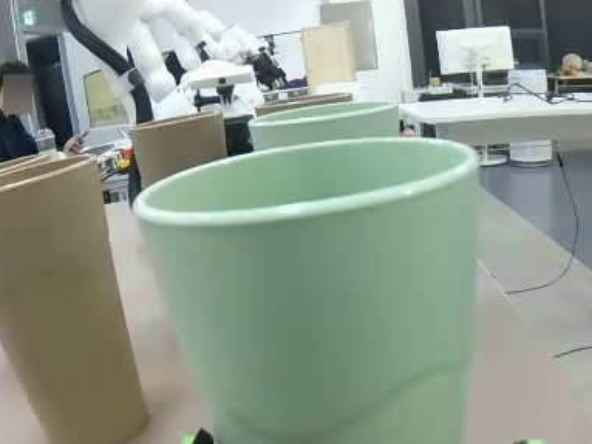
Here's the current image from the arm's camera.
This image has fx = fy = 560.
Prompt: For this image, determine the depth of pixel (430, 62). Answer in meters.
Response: Pixel (430, 62) sits about 5.663 m away.

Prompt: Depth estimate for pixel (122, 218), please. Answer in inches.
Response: That's 34.7 in.

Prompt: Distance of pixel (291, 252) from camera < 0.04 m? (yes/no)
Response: no

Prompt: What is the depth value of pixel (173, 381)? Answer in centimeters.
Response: Maybe 36.1 cm.

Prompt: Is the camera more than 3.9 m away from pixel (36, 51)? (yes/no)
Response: yes

